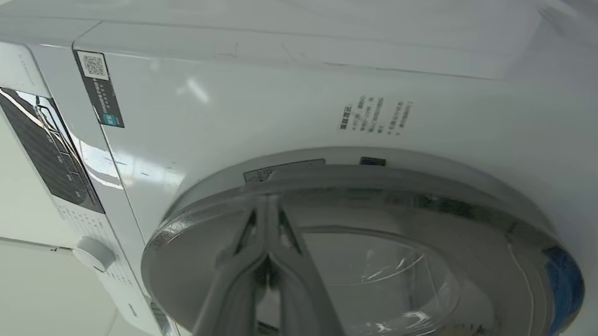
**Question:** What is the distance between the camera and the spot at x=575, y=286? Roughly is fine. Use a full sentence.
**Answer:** The scene depth at the spot at x=575, y=286 is 12 in.

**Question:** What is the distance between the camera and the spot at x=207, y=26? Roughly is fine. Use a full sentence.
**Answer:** The scene depth at the spot at x=207, y=26 is 10 in.

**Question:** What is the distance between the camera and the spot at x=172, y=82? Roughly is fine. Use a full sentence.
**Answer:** The scene depth at the spot at x=172, y=82 is 9 in.

